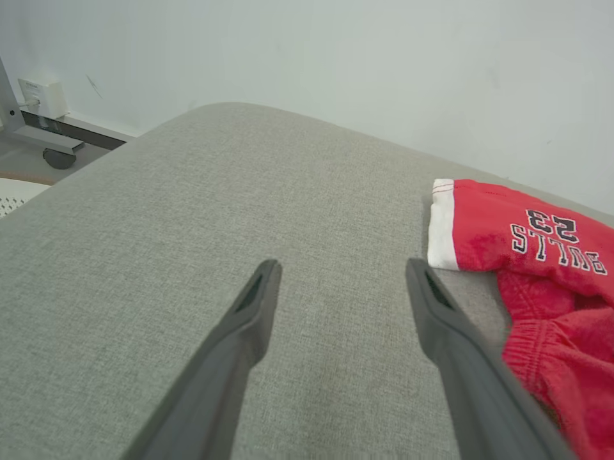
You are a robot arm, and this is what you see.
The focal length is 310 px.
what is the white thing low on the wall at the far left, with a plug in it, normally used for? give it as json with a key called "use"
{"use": "supplying electricity to plugged-in devices"}
What is the depth value of point [462, 292]?
about 20.7 centimeters
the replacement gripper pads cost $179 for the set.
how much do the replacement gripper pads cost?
$179 for the set
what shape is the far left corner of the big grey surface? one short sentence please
it's a rounded corner.
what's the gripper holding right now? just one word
nothing
